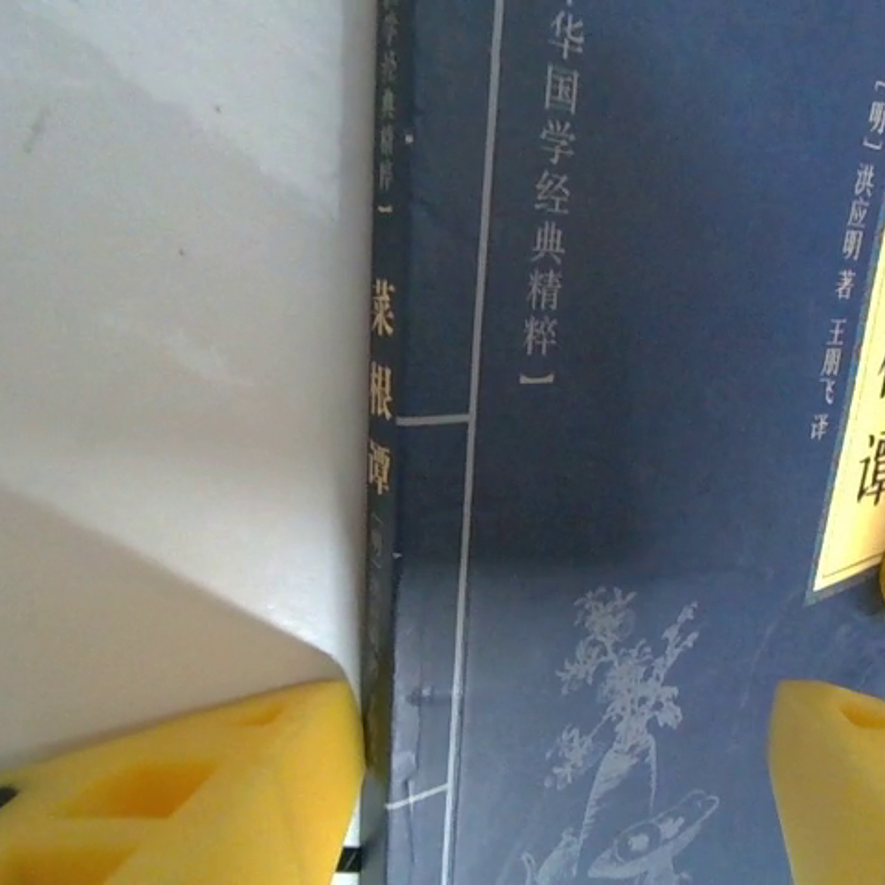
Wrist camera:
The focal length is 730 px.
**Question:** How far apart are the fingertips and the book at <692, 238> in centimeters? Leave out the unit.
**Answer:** 6

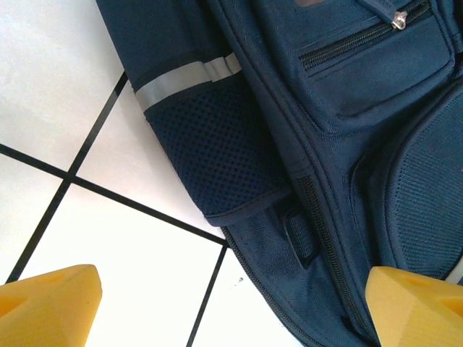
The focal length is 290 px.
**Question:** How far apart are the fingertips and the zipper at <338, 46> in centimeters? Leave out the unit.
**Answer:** 13

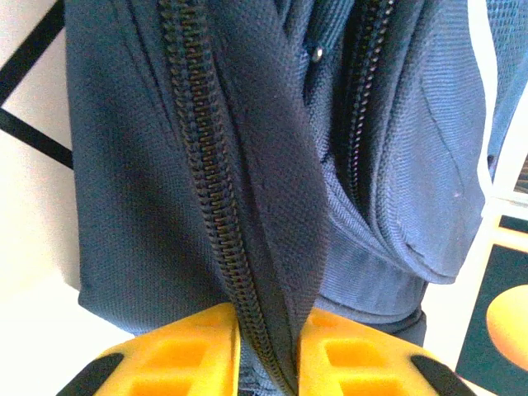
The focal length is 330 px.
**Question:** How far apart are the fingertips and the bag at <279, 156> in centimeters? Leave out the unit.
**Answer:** 5

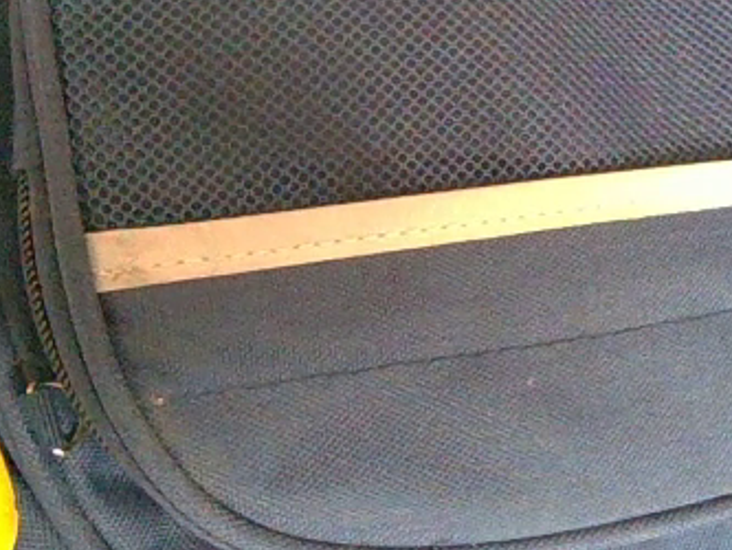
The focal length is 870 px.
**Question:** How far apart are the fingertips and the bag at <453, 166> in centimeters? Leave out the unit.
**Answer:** 7

